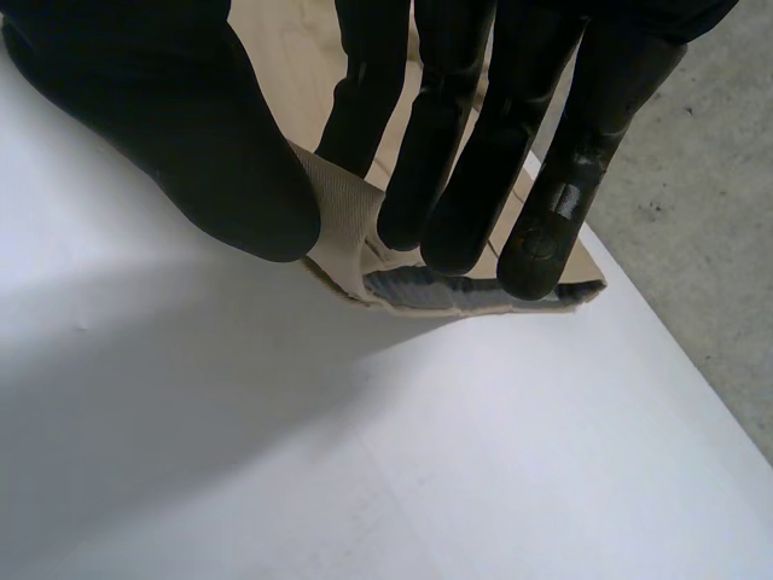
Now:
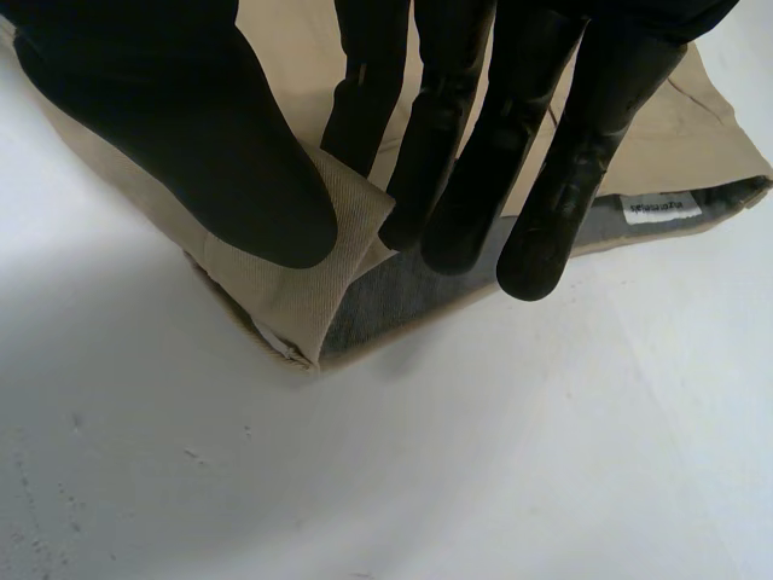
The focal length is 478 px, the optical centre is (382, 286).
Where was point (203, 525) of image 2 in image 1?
out of view
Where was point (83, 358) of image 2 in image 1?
out of view
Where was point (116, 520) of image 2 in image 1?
out of view
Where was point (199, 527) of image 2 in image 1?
out of view
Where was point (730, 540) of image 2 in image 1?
out of view
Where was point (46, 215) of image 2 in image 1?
out of view
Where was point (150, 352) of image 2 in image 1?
out of view
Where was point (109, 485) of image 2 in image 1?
out of view
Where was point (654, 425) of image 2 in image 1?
out of view
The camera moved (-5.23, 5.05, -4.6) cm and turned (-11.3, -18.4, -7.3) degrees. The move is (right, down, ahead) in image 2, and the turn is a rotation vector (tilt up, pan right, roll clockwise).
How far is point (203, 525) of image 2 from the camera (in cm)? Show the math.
Match in image 1: out of view, so can't triangulate
Estimated depth ≈ 13.7 cm
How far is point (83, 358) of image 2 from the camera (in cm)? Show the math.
Match in image 1: out of view, so can't triangulate
Estimated depth ≈ 13.8 cm
